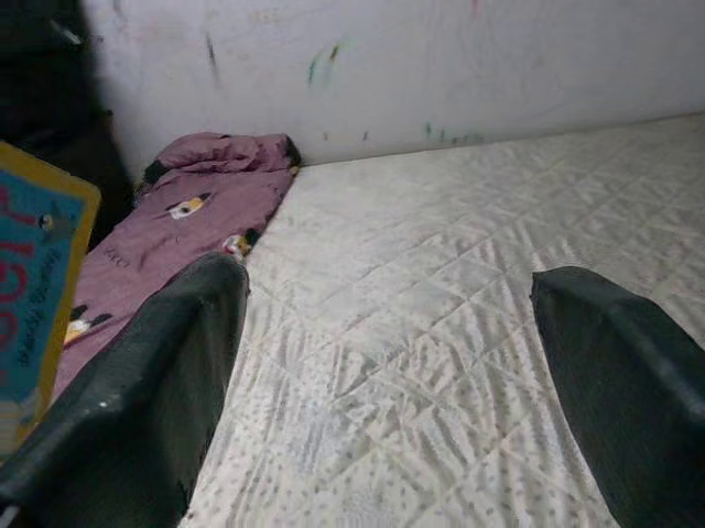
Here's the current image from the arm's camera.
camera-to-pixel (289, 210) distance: 114 cm
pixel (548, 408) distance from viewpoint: 53 cm
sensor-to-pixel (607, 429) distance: 8 cm
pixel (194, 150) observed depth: 135 cm
